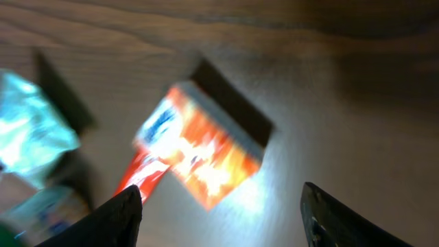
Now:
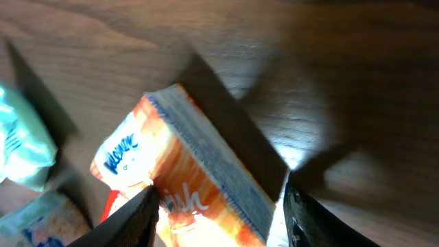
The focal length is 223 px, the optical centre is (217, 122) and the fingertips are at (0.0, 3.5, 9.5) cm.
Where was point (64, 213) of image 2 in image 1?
[70, 201]
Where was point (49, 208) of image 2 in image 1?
[57, 197]
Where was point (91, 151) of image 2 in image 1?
[108, 139]
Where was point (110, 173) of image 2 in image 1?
[147, 142]
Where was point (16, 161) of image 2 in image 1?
[37, 150]
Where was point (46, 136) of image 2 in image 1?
[69, 126]
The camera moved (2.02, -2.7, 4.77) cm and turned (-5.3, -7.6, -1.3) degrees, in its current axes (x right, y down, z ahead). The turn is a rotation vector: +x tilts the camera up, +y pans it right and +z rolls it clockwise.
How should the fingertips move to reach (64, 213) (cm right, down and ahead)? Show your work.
Same point in image 1: (70, 201)
Lens distortion: small
Without the rotation = (70, 201) rotated by (5.3, 7.6, 1.3) degrees = (111, 171)
Parallax in x = 111 - 64 = 47 px
Pixels from centre = 111 - 217 = -106 px
Depth = (focal length × move right - pixels from centre × move ahead) / parallax = (223 × 2.02 - (-106) × 4.77) / 47 = (450.46 - (-505.62)) / 47 = 956.08 / 47 = 20.3 cm
Right of the camera ≈ -14.1 cm
Down from the camera ≈ 8.3 cm
Offset = (right, down, depth) - fingertips = (-14.1, 8.3, 20.3) - (0.0, 3.5, 9.5) = (-14.1, 4.8, 10.8) cm
Between the fingers? no
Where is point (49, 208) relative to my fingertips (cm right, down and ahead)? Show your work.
Same point in image 1: (57, 197)
Lens distortion: small
Without the rotation = (57, 197) rotated by (5.3, 7.6, 1.3) degrees = (100, 167)
Parallax in x = 100 - 49 = 51 px
Pixels from centre = 100 - 217 = -117 px
Depth = (focal length × move right - pixels from centre × move ahead) / parallax = (223 × 2.02 - (-117) × 4.77) / 51 = (450.46 - (-558.09)) / 51 = 1008.55 / 51 = 19.8 cm
Right of the camera ≈ -15.1 cm
Down from the camera ≈ 7.7 cm
Offset = (right, down, depth) - fingertips = (-15.1, 7.7, 19.8) - (0.0, 3.5, 9.5) = (-15.1, 4.2, 10.3) cm
Between the fingers? no
